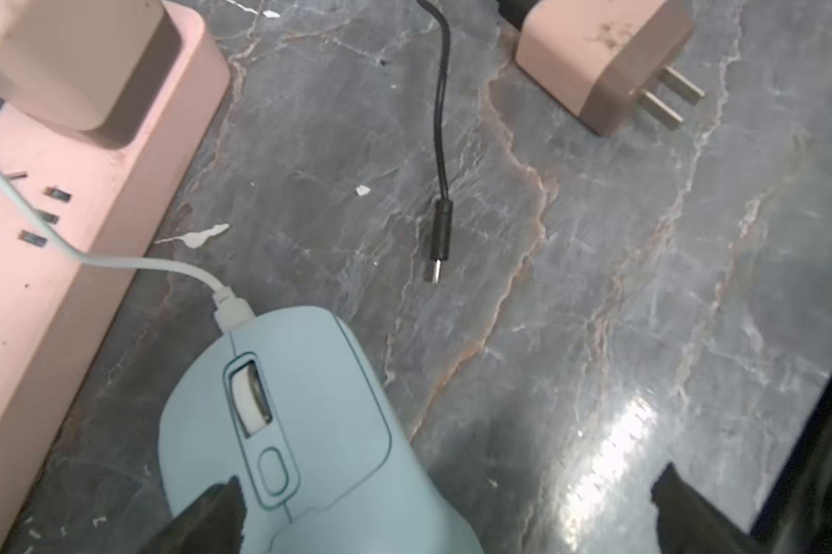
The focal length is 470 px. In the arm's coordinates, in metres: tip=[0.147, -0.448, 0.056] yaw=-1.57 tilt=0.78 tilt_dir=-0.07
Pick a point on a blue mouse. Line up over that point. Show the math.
Blue mouse: at (332, 469)
Going straight down, the gripper lands at: (439, 482)
Gap right in the image ~ -0.026 m
Gap up in the image ~ 0.003 m
Image right, in the arm's axes = (cos(yaw), sin(yaw)) = (cos(-1.57), sin(-1.57)) = (0.001, -1.000)
Image up, in the arm's axes = (-sin(yaw), cos(yaw)) = (1.000, 0.001)
Move = gap right * image right + gap up * image up = -0.026 * (0.001, -1.000) + 0.003 * (1.000, 0.001) = (0.003, 0.026) m
Goal = tip + move = (0.147, -0.448) + (0.003, 0.026) = (0.150, -0.422) m
Length of the move = sqrt(0.003**2 + 0.026**2) = 0.026 m
Lined up before moving (within 0.02 m)? 0.026 >= 0.02, so no
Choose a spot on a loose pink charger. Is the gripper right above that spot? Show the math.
Loose pink charger: at (597, 41)
Going straight down, the gripper lands at: (439, 482)
Gap right in the image ~ 0.051 m
Gap up in the image ~ 0.122 m
Image right, in the arm's axes = (cos(yaw), sin(yaw)) = (cos(-1.57), sin(-1.57)) = (0.001, -1.000)
Image up, in the arm's axes = (-sin(yaw), cos(yaw)) = (1.000, 0.001)
Move = gap right * image right + gap up * image up = 0.051 * (0.001, -1.000) + 0.122 * (1.000, 0.001) = (0.122, -0.051) m
Goal = tip + move = (0.147, -0.448) + (0.122, -0.051) = (0.269, -0.499) m
Length of the move = sqrt(0.122**2 + (-0.051)**2) = 0.132 m
Lined up (within 0.02 m)? 0.132 >= 0.02, so no
